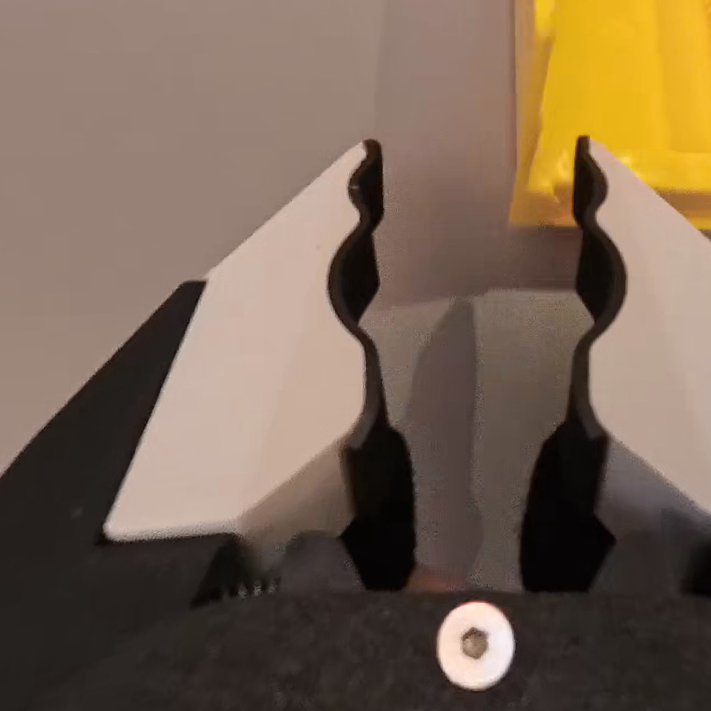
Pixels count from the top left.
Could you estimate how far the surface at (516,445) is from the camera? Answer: It's 194 mm away.
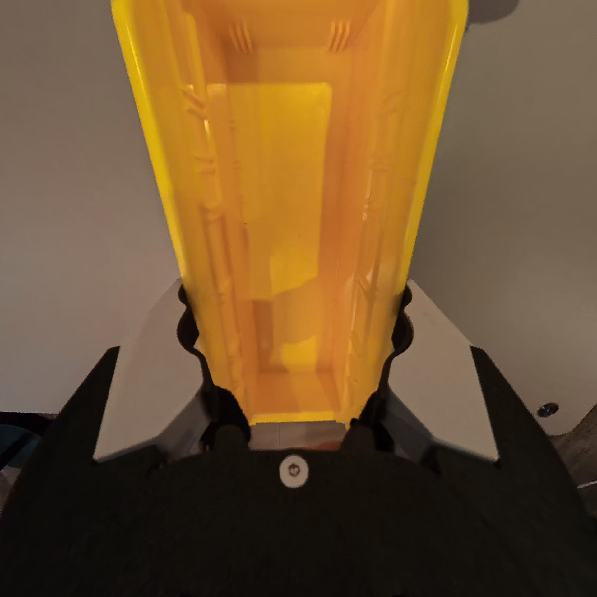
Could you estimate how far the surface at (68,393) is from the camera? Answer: It's 386 mm away.
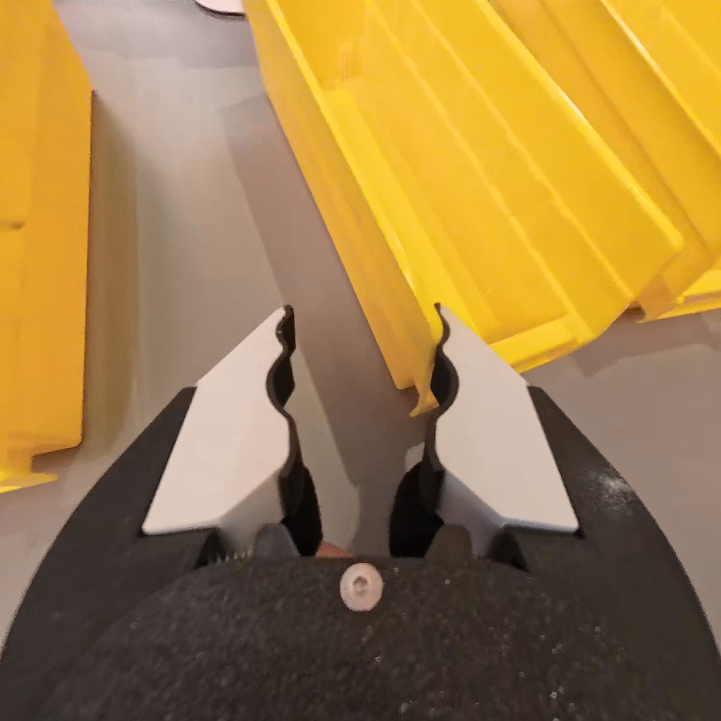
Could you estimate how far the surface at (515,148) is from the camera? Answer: It's 164 mm away.
